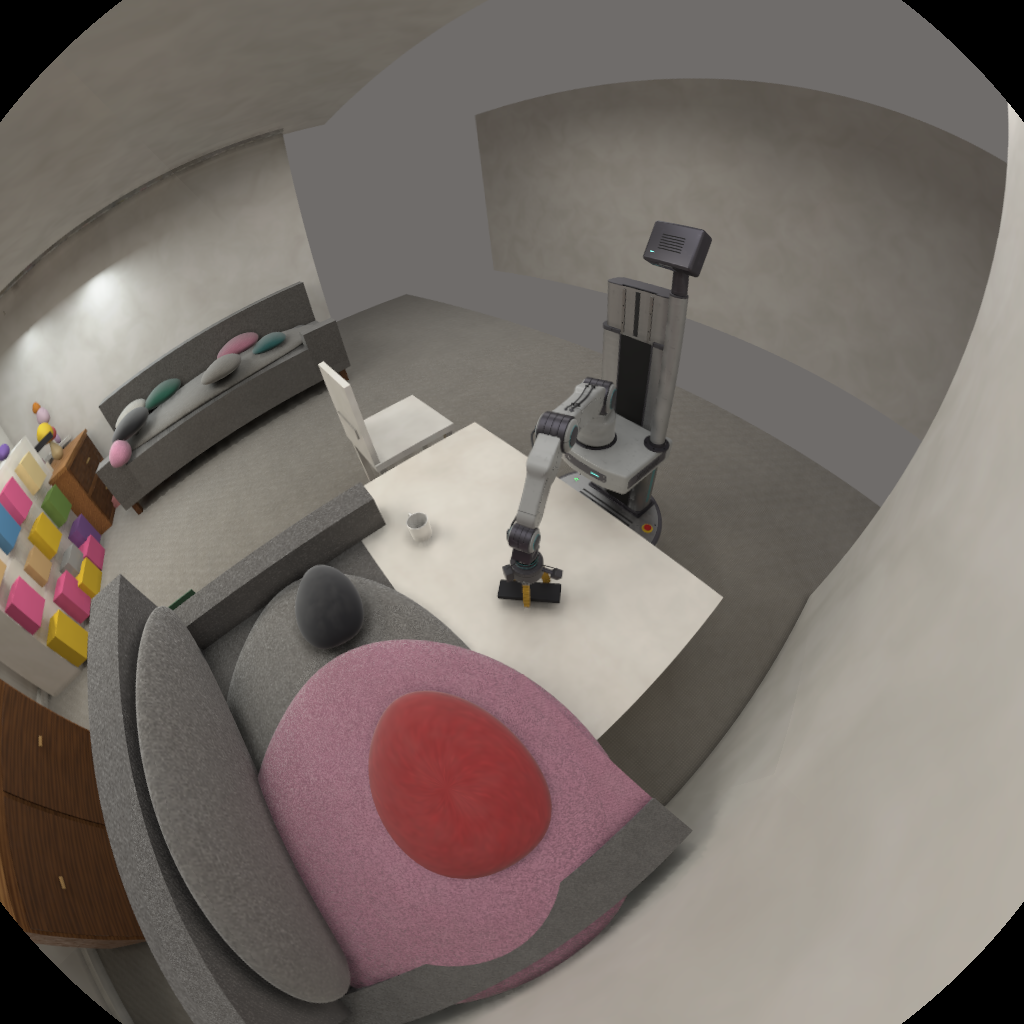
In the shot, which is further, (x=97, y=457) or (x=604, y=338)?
(x=97, y=457)

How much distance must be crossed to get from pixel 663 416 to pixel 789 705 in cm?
93.3

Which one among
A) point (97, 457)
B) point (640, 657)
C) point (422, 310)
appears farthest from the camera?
point (422, 310)

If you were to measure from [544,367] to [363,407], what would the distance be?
1523 millimetres

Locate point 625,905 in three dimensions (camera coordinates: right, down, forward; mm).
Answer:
(247, 857, 505)

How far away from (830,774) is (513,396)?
277.3 centimetres

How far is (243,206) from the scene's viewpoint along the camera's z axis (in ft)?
7.89

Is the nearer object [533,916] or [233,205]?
[533,916]

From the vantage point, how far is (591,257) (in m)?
4.24

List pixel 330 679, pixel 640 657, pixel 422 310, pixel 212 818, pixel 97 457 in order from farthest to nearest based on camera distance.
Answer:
pixel 422 310, pixel 97 457, pixel 640 657, pixel 330 679, pixel 212 818

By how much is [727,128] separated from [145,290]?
5.88 meters

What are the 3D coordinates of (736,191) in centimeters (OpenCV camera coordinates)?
(215.1, -307.0, 236.2)

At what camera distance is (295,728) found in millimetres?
763

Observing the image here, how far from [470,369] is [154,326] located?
349.7cm

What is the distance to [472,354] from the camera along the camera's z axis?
11.019ft

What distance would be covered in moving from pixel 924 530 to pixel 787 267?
137.81 inches

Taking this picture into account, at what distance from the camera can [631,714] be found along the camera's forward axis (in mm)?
1276

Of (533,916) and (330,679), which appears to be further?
(330,679)

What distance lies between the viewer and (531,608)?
110.6 centimetres

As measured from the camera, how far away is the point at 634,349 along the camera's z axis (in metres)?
1.13

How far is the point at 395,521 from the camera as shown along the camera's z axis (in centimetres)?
138.5

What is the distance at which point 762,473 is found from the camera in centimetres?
204.2

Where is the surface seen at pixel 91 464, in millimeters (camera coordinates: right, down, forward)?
(-4288, -484, 2247)
